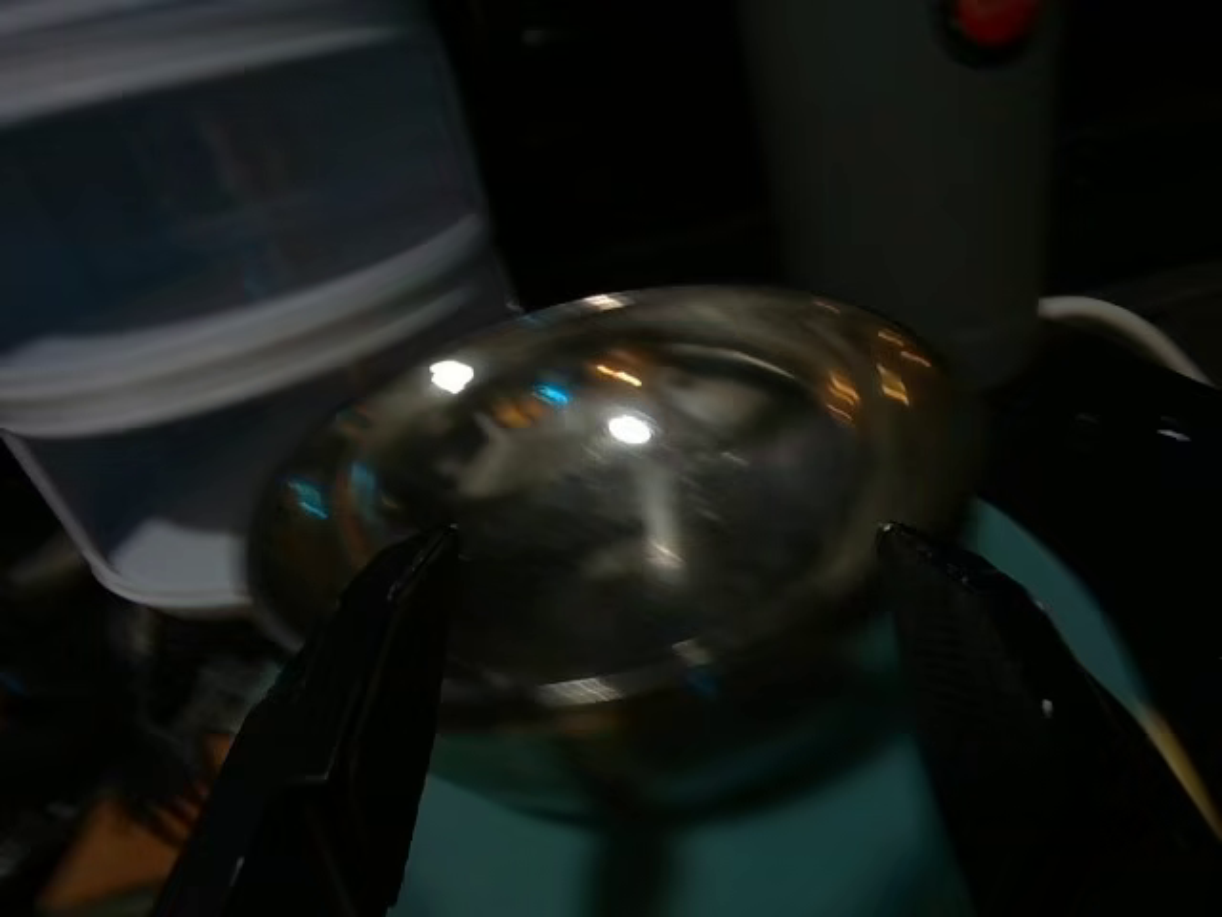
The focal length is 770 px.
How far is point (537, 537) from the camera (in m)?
0.216
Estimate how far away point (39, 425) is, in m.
0.289
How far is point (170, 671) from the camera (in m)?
0.283
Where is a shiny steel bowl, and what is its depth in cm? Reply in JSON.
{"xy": [669, 469], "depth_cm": 22.4}
